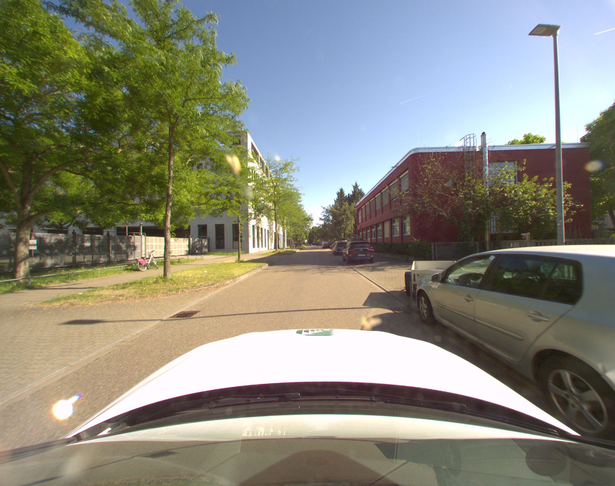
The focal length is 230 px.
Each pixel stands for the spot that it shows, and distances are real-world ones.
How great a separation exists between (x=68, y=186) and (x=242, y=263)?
10898 millimetres

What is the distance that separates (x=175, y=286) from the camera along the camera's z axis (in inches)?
313

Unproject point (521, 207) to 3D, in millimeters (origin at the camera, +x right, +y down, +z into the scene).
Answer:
(12010, -1893, 13165)

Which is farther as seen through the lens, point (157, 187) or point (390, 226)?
point (390, 226)

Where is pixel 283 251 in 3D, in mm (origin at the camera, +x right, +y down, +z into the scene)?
(-4680, 1599, 37595)

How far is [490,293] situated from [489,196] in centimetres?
1639

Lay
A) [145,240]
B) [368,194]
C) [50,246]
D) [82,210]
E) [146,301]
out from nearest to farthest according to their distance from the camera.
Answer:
[146,301], [82,210], [50,246], [145,240], [368,194]

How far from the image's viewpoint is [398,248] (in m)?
17.7

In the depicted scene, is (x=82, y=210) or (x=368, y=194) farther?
(x=368, y=194)

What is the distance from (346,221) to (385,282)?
47.4m

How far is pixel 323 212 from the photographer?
5884 centimetres

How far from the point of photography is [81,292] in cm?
740

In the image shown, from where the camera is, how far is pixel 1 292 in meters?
7.40

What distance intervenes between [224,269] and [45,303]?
678cm

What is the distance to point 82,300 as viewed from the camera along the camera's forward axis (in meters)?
6.41

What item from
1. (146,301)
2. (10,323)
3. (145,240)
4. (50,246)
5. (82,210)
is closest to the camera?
(10,323)

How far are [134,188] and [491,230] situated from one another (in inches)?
979

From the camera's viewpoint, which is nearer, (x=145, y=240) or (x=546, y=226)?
(x=546, y=226)

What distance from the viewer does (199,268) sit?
1384 centimetres

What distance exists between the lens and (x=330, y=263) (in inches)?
660

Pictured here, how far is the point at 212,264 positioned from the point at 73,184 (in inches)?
357

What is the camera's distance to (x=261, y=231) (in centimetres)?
4480

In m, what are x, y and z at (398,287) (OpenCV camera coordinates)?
(2.89, 1.49, 7.63)
